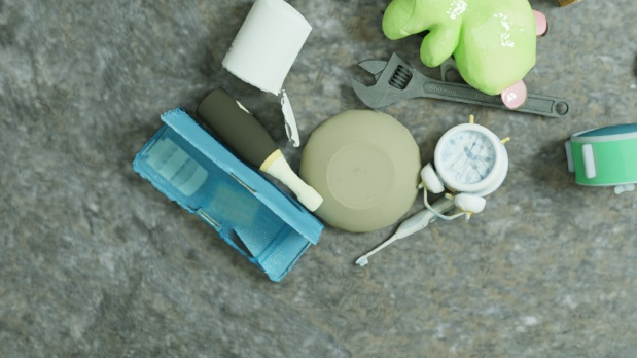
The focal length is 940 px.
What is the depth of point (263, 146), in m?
1.10
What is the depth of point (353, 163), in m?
1.11
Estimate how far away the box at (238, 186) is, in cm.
109.9
